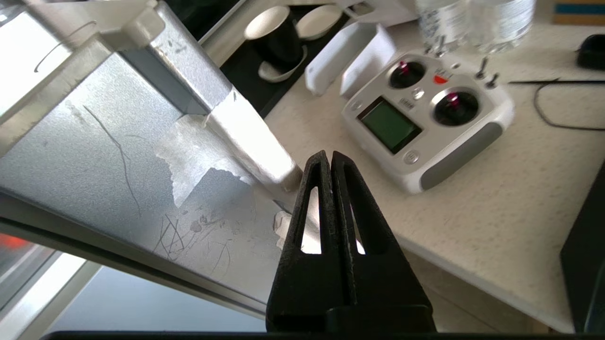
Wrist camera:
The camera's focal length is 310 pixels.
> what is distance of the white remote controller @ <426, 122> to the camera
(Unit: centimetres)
36.9
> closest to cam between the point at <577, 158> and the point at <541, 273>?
point at <541, 273>
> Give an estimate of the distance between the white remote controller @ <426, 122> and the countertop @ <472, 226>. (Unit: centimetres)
13.0
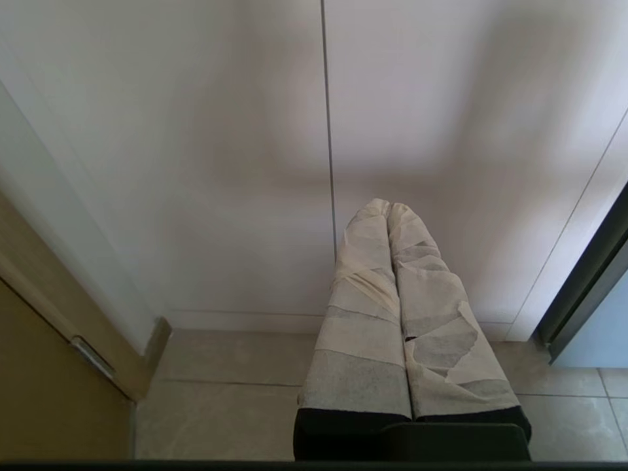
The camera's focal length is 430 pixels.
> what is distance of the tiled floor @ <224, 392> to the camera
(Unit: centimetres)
114.5
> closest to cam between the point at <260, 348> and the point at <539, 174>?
point at <539, 174>
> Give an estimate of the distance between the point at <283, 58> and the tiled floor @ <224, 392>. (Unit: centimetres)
86.6
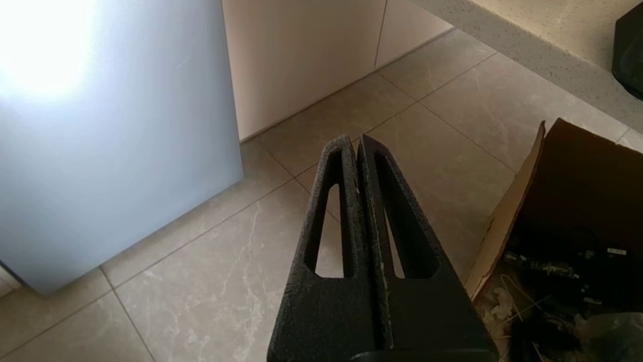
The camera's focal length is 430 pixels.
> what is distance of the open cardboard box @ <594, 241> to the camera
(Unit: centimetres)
122.2
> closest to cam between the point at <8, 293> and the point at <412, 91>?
point at <8, 293>
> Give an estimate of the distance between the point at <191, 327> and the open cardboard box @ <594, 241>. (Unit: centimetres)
113.6
